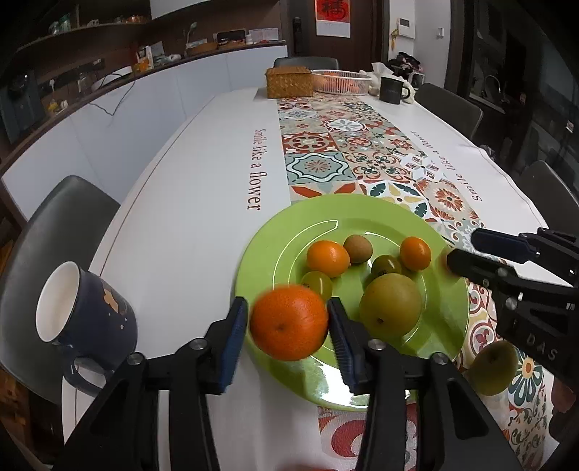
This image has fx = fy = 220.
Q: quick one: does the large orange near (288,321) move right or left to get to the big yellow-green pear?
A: right
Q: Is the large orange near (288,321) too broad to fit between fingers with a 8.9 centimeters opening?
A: no
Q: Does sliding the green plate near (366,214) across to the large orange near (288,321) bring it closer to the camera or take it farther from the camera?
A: closer
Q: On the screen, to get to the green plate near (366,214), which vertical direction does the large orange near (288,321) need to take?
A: up
